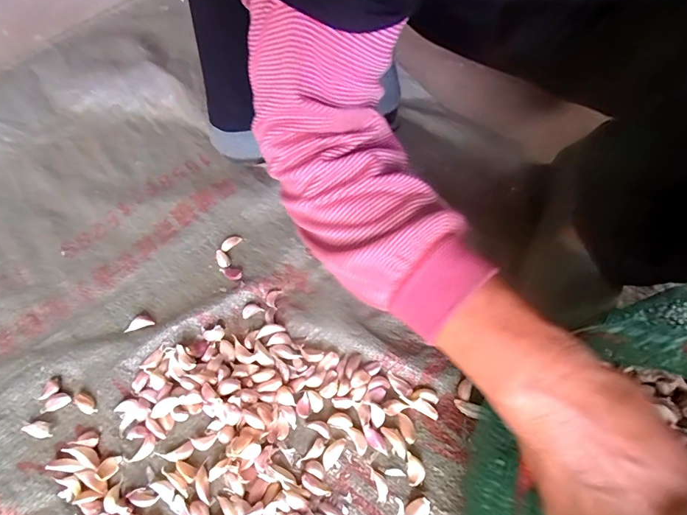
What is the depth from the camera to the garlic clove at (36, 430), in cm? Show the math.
Opposite edges: (20, 430), (51, 427)
True size across the line of sight ~ 2.6 cm
Size in the image = sqrt((51 - 20)**2 + (430 - 427)**2) = 31 px
Focal length ~ 410 px
Distance from the camera = focal length * true size / size in the image = 410 * 2.6 / 31 = 34.4 cm
